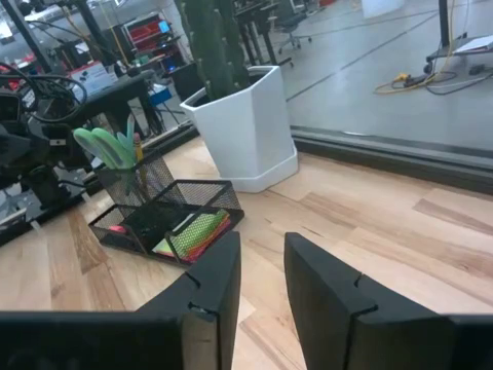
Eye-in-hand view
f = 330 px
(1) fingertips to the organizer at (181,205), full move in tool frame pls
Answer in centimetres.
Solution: 8.0 left; 13.2 down; 33.3 forward
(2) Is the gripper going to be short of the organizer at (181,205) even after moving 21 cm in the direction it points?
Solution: yes
